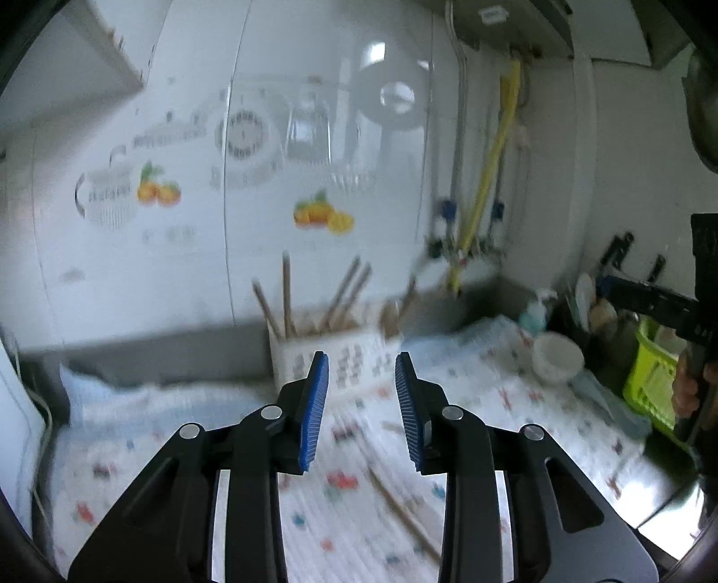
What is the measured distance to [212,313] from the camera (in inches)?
14.63

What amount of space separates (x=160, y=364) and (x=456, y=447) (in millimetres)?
431

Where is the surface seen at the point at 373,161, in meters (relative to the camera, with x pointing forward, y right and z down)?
(0.405, 0.019, -0.203)

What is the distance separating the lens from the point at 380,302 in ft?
1.437

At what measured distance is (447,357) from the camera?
1.770ft

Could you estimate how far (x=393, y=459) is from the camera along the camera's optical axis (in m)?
0.316

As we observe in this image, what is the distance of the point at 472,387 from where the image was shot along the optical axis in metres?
0.455

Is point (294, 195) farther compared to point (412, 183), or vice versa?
point (412, 183)

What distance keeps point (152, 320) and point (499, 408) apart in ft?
1.880

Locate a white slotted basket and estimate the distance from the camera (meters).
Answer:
(292, 363), 0.327 meters

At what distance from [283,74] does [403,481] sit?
0.558 meters

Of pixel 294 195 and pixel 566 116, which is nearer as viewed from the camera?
pixel 294 195

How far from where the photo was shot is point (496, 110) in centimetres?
48.2

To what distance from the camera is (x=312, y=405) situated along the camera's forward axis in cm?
8.3

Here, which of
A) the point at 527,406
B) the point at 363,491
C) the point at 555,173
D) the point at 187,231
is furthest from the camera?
the point at 555,173

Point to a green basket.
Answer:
(651,377)

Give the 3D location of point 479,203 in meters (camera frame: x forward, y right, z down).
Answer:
(0.500, 0.234, -0.172)

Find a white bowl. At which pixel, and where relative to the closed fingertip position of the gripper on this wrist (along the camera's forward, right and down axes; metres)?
(557,359), offset (0.353, 0.429, 0.117)

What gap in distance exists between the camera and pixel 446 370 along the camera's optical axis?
0.501 meters

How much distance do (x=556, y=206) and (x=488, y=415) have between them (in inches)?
19.25

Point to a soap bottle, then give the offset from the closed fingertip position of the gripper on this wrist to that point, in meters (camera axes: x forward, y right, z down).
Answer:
[536, 310], offset (0.411, 0.400, 0.011)
